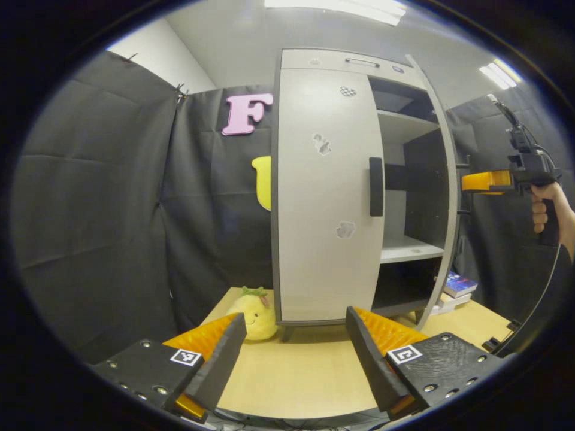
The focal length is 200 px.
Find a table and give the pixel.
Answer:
[300,378]

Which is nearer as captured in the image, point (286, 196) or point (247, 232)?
point (286, 196)

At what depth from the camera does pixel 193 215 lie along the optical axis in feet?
3.047

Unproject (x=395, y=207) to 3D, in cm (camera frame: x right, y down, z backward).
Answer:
(44.4, -4.0, -70.5)

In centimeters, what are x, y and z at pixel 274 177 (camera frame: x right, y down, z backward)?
(-3.0, -9.9, -43.2)

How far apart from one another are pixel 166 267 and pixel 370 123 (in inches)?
45.20

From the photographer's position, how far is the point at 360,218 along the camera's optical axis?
43.4 cm

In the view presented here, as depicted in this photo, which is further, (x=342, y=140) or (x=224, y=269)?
(x=224, y=269)

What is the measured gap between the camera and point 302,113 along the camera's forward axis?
41.3 centimetres

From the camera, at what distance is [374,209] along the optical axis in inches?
15.64

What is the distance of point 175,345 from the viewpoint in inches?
2.97

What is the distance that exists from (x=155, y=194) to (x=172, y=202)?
116mm

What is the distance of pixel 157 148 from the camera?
80.0 cm

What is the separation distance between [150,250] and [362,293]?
92.7 centimetres

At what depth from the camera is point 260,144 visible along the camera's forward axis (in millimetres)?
936

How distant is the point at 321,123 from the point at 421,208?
510 millimetres

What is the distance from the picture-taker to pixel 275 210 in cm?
44.3

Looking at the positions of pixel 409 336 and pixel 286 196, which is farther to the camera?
pixel 286 196

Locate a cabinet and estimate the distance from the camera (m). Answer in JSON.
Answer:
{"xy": [324, 198], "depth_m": 0.433}
